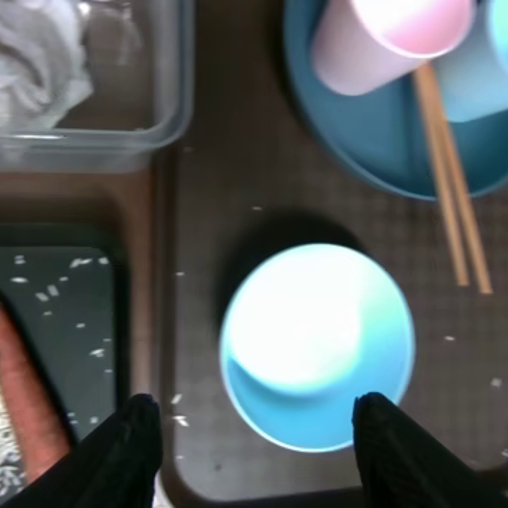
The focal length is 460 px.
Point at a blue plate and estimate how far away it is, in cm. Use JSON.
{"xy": [367, 126], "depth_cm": 33.1}
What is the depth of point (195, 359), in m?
0.292
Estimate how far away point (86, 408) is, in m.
0.274
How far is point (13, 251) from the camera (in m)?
0.268
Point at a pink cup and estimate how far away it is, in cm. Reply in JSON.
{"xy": [380, 35], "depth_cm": 24.1}
